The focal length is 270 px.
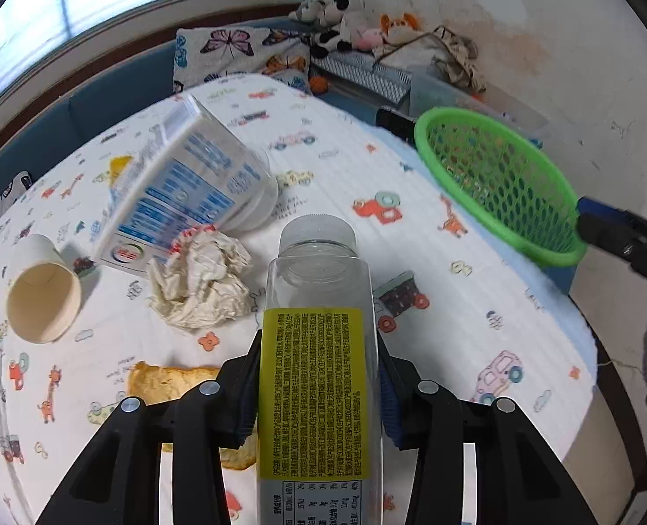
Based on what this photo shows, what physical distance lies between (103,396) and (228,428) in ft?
0.46

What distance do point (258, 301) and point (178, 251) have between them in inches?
2.36

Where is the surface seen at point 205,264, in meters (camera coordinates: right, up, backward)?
(-0.059, -0.001, -0.127)

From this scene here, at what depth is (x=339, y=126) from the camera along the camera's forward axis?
0.29 meters

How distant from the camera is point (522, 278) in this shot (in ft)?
0.59

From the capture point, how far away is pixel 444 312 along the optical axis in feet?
0.54

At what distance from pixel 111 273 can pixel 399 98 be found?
96.1 cm

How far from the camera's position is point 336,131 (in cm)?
28.0

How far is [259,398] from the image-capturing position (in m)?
0.08

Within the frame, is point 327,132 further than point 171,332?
Yes

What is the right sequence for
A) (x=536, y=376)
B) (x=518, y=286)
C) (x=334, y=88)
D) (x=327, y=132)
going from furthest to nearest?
(x=334, y=88) → (x=327, y=132) → (x=518, y=286) → (x=536, y=376)

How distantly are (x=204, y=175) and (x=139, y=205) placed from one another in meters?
0.04

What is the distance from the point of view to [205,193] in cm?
13.6

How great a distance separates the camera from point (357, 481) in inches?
2.46

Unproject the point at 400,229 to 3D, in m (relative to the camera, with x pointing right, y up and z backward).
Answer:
(0.059, 0.025, -0.202)

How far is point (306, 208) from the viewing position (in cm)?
21.2

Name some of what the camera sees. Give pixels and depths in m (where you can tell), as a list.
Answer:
- milk carton (175, 194): 0.125 m
- clear bottle (319, 357)
- crumpled tissue (200, 284): 0.125 m
- paper cup (43, 293)

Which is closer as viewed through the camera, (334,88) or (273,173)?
(273,173)
